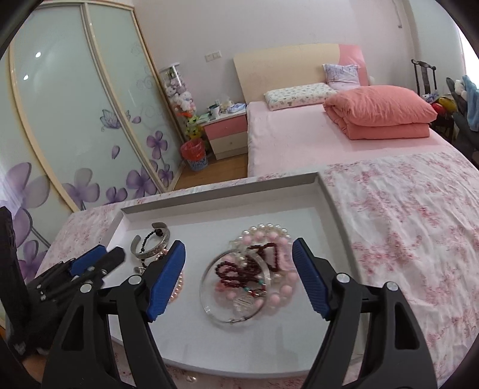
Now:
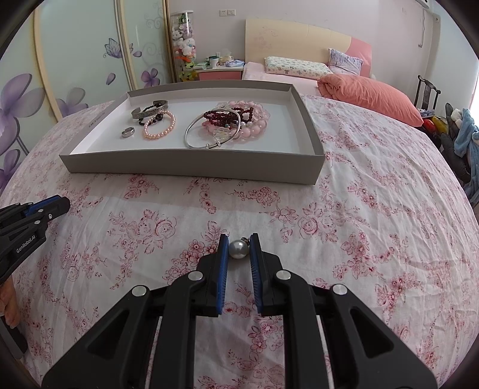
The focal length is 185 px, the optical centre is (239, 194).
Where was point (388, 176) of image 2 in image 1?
[442, 283]
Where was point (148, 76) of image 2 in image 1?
[153, 140]
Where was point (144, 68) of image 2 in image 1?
[148, 133]
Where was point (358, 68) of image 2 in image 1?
[356, 75]
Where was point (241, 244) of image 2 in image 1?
out of view
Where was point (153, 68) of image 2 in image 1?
[156, 131]
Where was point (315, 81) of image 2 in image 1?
[321, 106]
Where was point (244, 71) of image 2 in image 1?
[248, 114]
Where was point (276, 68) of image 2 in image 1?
[279, 103]
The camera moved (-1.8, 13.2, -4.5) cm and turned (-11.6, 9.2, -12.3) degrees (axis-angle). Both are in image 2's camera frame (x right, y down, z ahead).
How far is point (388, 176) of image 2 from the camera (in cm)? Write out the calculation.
In image 1: (442, 283)
Lens distortion: too large to triangulate
Depth ≈ 17.4 cm
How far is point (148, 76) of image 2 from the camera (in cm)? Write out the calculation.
In image 1: (153, 140)
Lens distortion: too large to triangulate
Depth ≈ 134.5 cm
